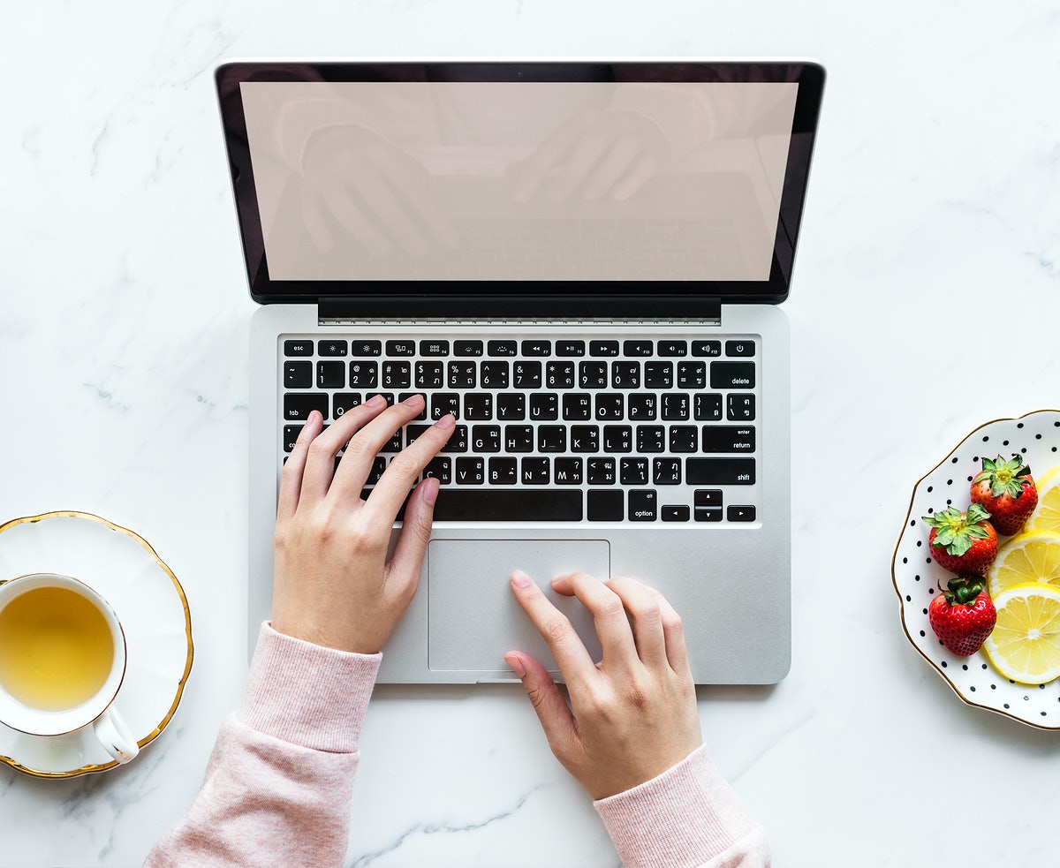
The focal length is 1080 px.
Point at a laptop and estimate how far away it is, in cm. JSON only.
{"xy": [539, 327], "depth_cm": 62.9}
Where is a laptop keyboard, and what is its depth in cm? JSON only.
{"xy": [555, 423], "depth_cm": 62.6}
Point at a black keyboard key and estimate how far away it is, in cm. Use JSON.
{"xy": [509, 504], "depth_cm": 62.4}
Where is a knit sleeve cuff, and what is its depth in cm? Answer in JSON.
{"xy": [307, 692], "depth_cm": 59.5}
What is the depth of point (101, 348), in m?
0.662
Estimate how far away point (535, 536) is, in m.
0.625
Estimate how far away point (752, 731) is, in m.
0.649
